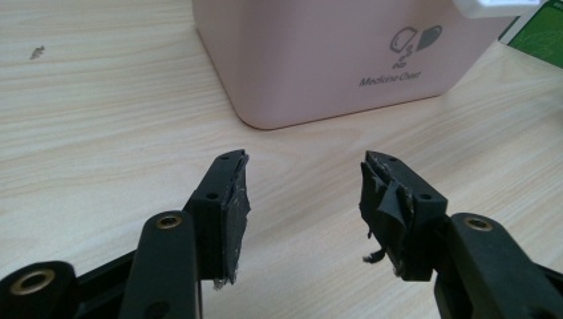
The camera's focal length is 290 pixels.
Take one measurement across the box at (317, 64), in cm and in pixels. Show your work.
Physical size ≈ 20.5 cm
Edge pixels: (214, 64), (472, 64)
Size in pixels = 472 − 214 = 258 px
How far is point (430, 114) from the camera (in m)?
0.24
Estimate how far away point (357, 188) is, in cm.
18.4
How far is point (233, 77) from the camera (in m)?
0.18
